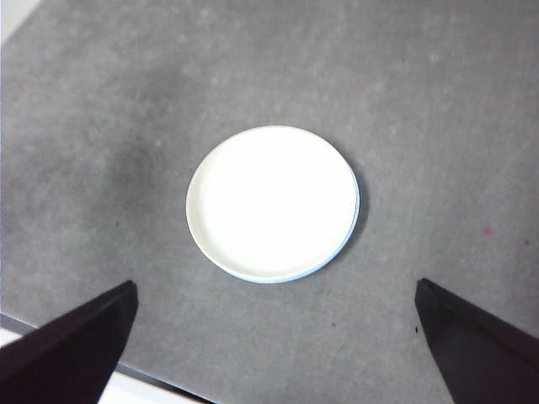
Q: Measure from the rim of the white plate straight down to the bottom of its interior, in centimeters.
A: 2.1
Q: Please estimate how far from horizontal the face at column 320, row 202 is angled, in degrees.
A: 5
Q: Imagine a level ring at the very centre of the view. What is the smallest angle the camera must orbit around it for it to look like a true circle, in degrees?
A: 30
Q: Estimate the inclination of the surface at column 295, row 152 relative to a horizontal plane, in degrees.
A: 26
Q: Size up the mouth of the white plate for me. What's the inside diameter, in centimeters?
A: 19.8
